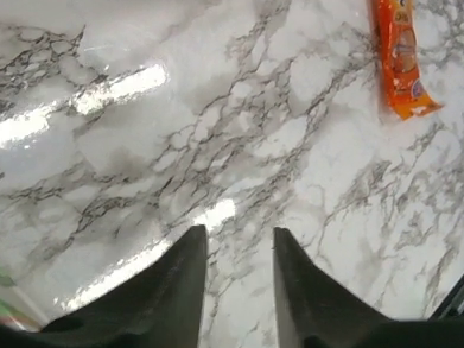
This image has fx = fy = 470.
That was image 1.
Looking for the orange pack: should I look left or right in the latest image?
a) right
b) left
a) right
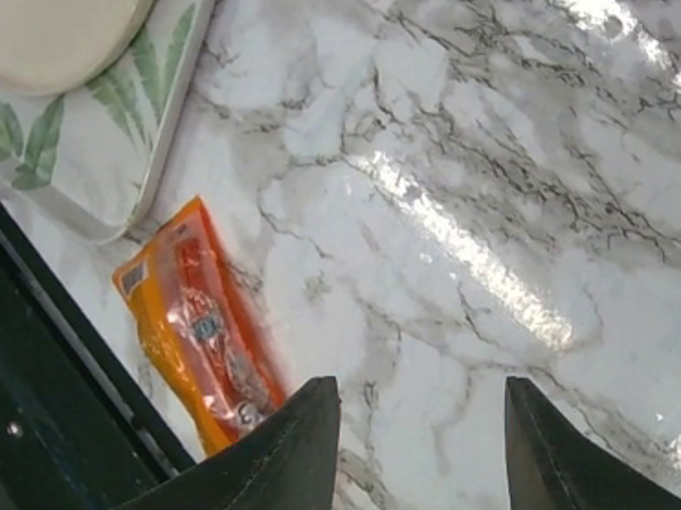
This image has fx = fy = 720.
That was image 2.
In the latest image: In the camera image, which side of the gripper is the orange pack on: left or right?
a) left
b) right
a) left
